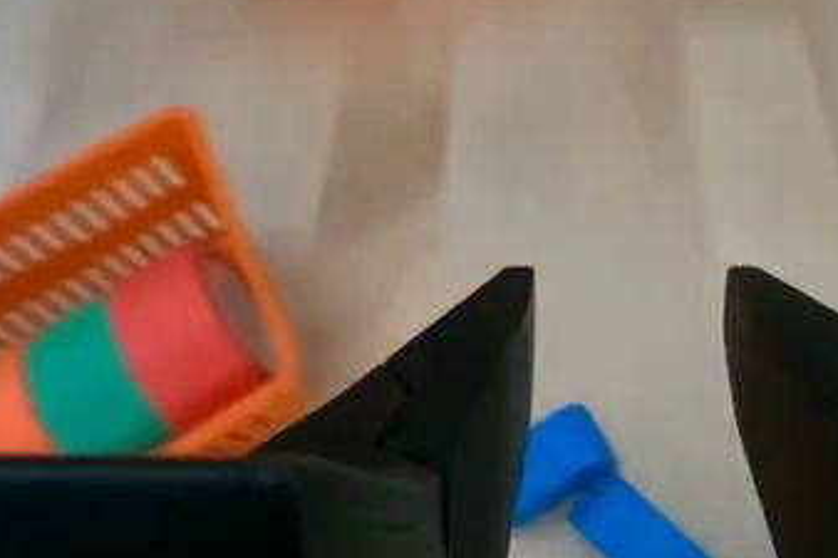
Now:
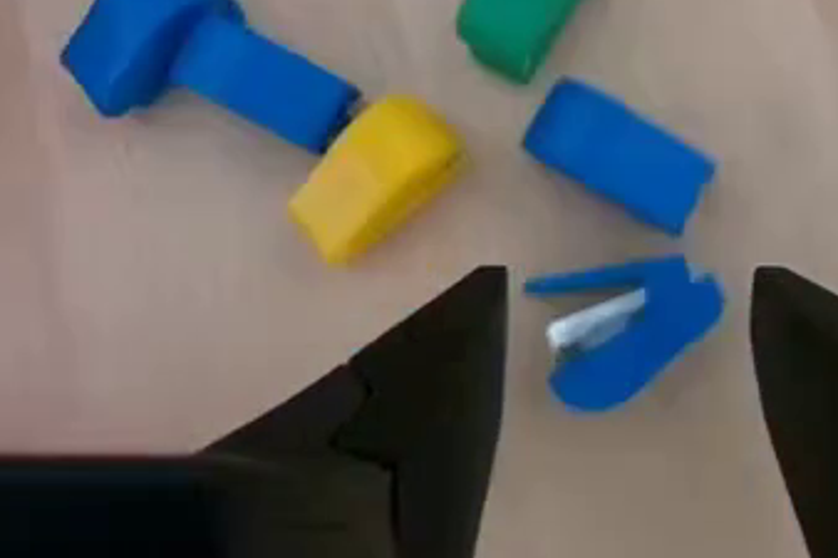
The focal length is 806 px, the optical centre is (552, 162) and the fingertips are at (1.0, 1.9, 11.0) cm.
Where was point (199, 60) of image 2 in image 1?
[600, 512]
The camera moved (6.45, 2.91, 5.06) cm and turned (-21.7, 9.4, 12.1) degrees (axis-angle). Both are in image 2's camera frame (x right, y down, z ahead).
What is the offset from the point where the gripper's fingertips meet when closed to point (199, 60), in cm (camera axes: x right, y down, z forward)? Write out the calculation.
Same point in image 1: (600, 512)
Lens distortion: small
Without the rotation = (600, 512) rotated by (21.7, -9.4, -12.1) degrees = (504, 186)
Shift in x = 504 − 199 = 305 px
Pixels from centre = 504 − 552 = -48 px
Depth = (focal length × move right − pixels from centre × move ahead) / shift = (806 × 6.45 − (-48) × 5.06) / 305 = (5198.7 − (-242.88)) / 305 = 5441.58 / 305 = 17.8 cm
Right of the camera = (x − centre x) × depth / focal length = (199 − 552) × 17.8 / 806 = -7.8 cm
Down from the camera = (y − centre y) × depth / focal length = (60 − 162) × 17.8 / 806 = -2.3 cm
From the fingertips = (right, down, depth) − fingertips = (-7.8, -2.3, 17.8) − (1.0, 1.9, 11.0) = (-8.8, -4.2, 6.8) cm
Between the fingers? no
